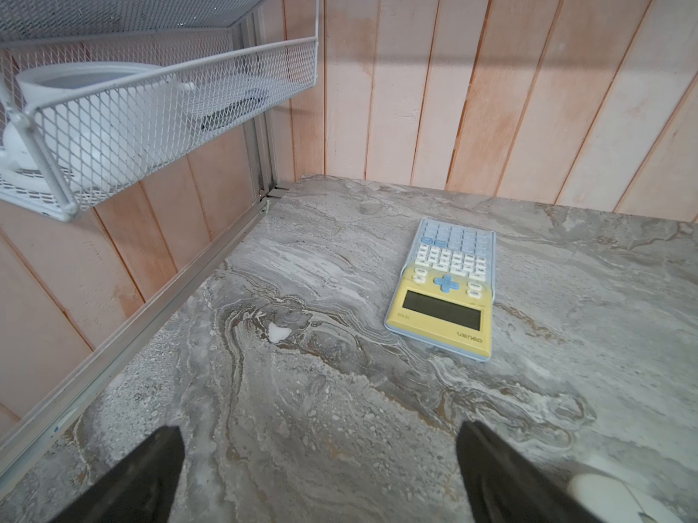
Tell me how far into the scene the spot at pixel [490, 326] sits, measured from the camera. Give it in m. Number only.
0.241
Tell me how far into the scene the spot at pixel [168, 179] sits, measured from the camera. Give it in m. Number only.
0.322
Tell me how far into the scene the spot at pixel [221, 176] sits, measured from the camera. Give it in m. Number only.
0.402
